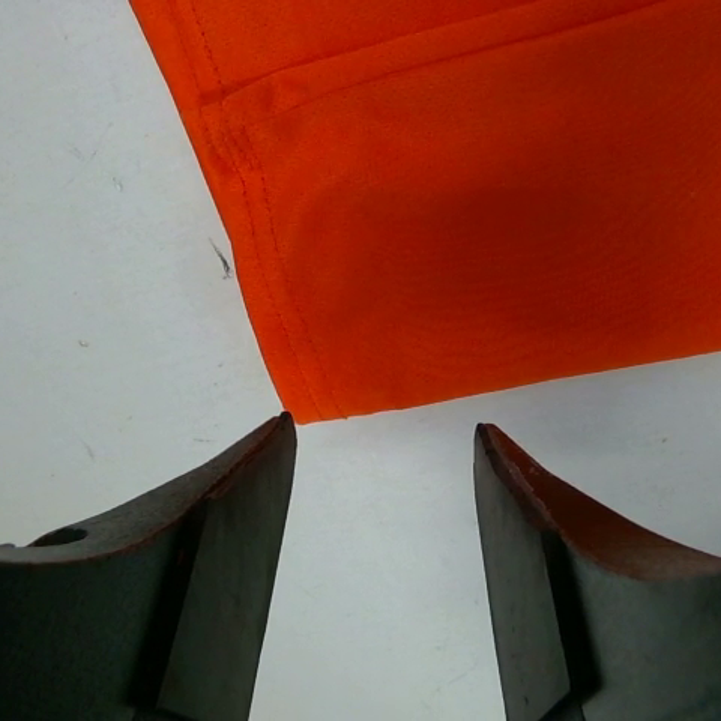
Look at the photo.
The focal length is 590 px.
The separation between the fingertips and the orange cloth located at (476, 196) measures 74 millimeters.
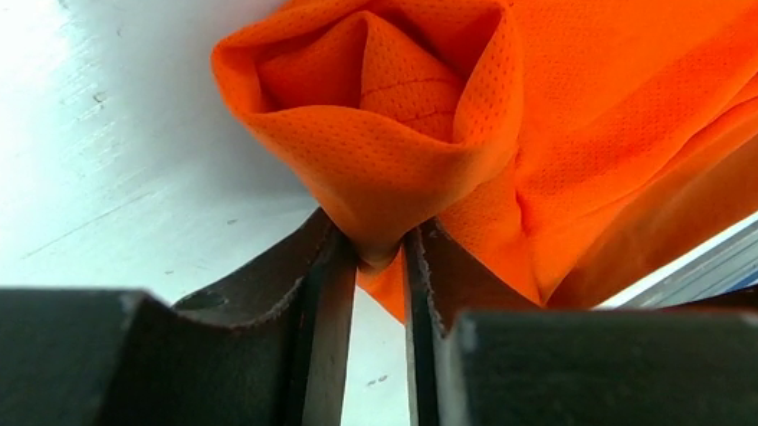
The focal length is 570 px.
The separation between the fingertips and the orange cloth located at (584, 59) measures 63 millimeters.
